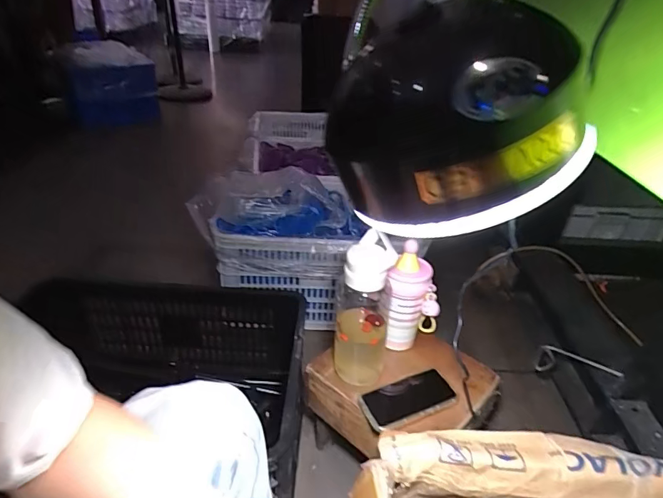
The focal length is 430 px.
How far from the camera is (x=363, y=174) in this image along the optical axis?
14.1 centimetres

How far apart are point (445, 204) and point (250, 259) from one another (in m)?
0.94

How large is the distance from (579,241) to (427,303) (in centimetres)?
74.9

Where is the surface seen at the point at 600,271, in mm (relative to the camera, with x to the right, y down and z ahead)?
(856, 71, 1367)

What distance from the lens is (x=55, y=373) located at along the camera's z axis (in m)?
0.29

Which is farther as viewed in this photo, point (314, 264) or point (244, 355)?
point (314, 264)

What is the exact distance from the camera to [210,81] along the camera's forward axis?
2687 mm

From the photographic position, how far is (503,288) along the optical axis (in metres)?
1.27

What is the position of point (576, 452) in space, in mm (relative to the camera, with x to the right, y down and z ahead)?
(304, 252, 532)

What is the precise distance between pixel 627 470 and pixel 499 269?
0.79 metres

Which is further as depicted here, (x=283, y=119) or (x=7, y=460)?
(x=283, y=119)

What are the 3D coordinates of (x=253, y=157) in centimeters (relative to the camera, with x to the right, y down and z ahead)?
(-27.0, -31.3, 147.7)

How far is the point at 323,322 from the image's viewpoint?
3.930 feet

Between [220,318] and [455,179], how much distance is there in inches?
32.32

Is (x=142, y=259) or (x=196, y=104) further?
(x=196, y=104)

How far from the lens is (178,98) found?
2.29 meters

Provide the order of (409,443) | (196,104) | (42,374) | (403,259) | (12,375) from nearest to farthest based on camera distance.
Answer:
1. (12,375)
2. (42,374)
3. (409,443)
4. (403,259)
5. (196,104)

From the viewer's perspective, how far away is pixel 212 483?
35.8 cm

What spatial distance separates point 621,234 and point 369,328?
101.7 centimetres

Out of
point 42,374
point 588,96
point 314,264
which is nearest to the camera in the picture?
point 42,374

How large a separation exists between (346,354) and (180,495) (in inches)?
16.97

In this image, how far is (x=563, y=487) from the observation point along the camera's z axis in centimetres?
51.5

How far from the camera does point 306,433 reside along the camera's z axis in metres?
0.94
